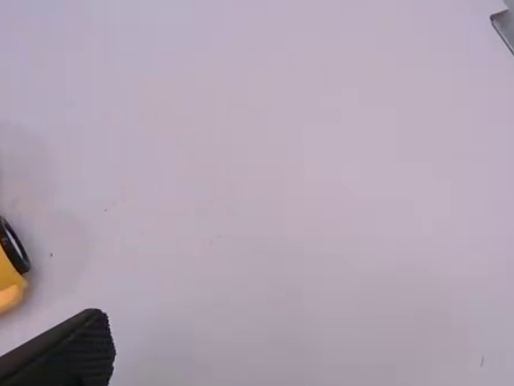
1. Euclidean distance, fingertips → the black wheel at (15, 251)?
154 millimeters
